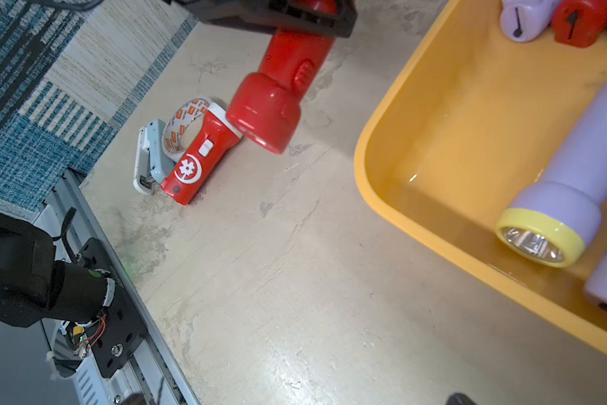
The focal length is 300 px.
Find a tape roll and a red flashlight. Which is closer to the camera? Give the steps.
Tape roll: at (195, 106), depth ≈ 41.6 cm
Red flashlight: at (264, 112), depth ≈ 19.0 cm
Depths: 19.0 < 41.6
Closer to the camera: red flashlight
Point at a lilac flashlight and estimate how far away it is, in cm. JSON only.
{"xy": [550, 221], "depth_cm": 18.1}
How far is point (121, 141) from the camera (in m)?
0.528
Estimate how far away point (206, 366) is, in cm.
30.5
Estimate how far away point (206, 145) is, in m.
0.360
